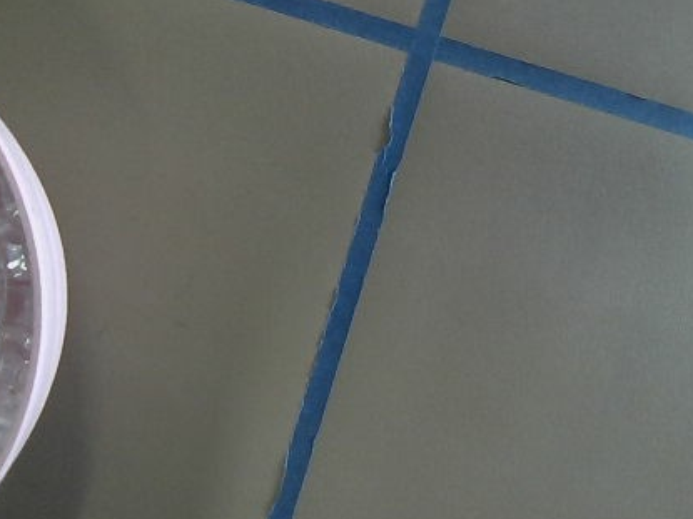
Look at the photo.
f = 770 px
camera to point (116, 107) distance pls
roughly 0.318m
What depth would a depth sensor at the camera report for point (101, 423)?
roughly 0.321m
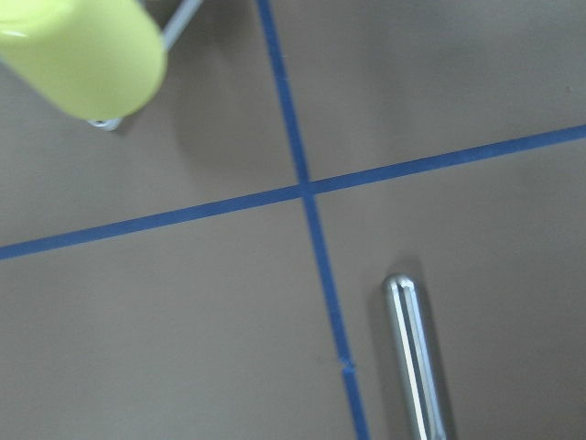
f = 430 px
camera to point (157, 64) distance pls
roughly 0.235m
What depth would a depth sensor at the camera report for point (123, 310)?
roughly 0.324m
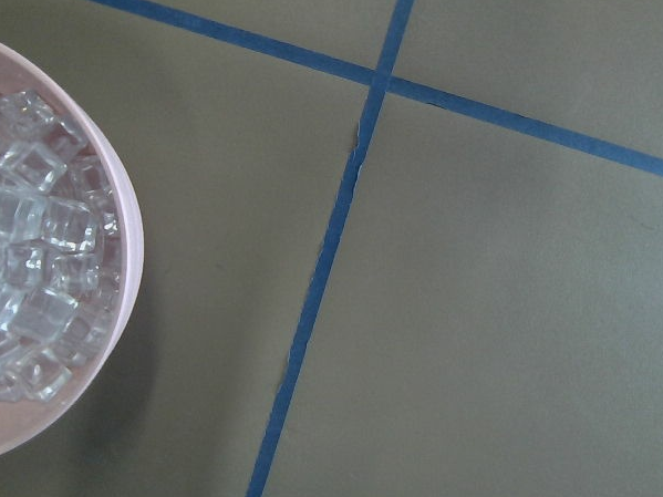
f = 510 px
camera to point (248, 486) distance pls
roughly 0.330m
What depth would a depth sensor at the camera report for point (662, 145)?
roughly 0.314m
